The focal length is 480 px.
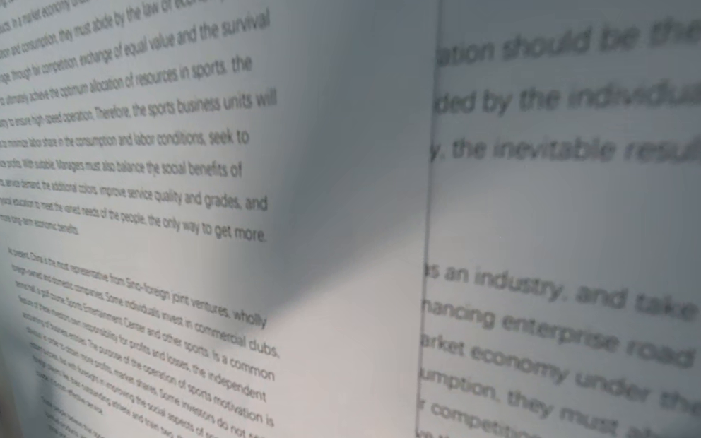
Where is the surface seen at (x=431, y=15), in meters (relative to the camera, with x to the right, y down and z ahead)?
(0.011, -0.027, 0.080)

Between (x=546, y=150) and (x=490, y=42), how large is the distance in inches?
0.65

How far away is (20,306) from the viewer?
0.180m

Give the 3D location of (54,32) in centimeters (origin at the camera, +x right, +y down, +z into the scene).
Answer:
(-8.2, -4.7, 13.2)

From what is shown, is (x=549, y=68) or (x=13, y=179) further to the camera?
(x=13, y=179)

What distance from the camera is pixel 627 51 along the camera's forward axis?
0.068 m

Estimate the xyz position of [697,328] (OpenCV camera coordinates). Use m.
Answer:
(0.045, 0.014, 0.066)

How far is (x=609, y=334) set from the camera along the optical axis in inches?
2.83

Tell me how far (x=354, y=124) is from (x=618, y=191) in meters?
0.042

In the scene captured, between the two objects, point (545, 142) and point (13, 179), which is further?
point (13, 179)

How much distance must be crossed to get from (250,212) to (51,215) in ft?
0.300

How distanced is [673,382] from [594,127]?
0.113 feet

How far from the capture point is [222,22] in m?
0.102

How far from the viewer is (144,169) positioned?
122 mm

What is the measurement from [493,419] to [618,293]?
2.9 cm

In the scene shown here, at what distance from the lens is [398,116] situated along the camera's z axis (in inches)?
3.34

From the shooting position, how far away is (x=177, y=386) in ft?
0.421

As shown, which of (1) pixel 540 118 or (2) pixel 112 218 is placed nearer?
(1) pixel 540 118

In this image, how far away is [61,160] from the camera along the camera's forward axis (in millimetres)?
142

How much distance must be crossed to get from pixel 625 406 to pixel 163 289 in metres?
0.107

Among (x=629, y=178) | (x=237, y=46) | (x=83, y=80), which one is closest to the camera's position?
(x=629, y=178)

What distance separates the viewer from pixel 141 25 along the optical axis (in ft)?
0.374

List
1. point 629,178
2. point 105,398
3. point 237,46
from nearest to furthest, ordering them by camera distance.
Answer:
point 629,178 < point 237,46 < point 105,398
